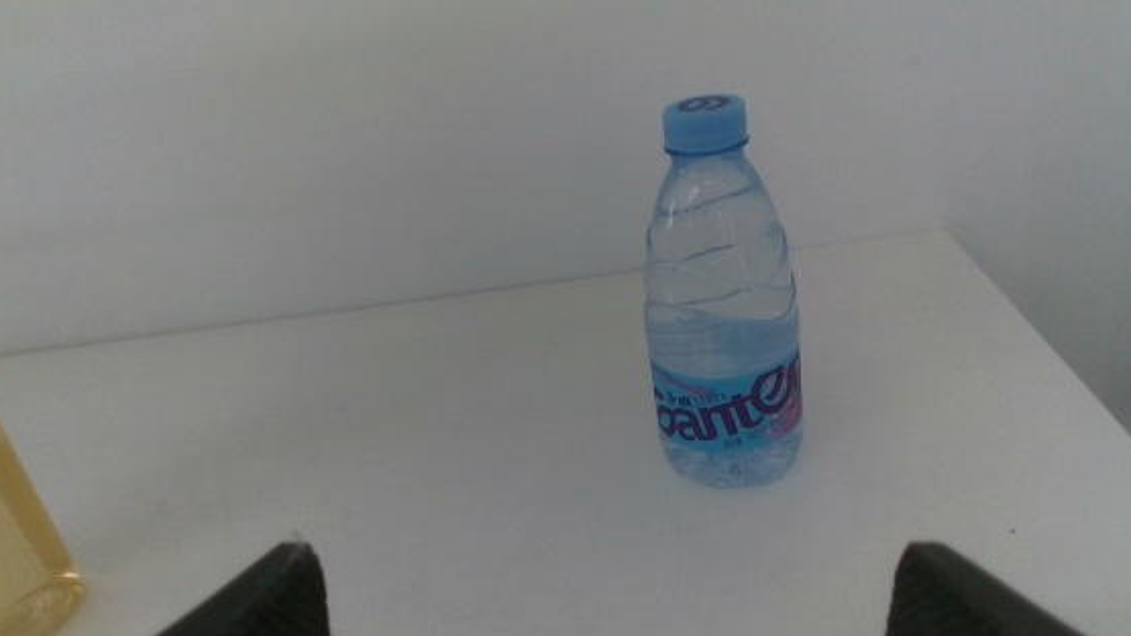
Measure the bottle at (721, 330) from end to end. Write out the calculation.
Real span ≈ 16.4 cm
Opposite edges: (711, 97), (729, 486)
Span in pixels = sqrt((729 - 711)^2 + (486 - 97)^2) = 389 px
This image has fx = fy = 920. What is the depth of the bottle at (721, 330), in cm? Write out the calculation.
Depth = focal length * real span / span in pixels = 920 * 16.4 / 389 = 38.8 cm
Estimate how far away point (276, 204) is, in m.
0.618
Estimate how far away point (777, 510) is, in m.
0.393
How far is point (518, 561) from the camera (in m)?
0.389
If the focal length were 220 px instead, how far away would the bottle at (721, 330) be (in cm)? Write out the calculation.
Depth = focal length * real span / span in pixels = 220 * 16.4 / 389 = 9.3 cm
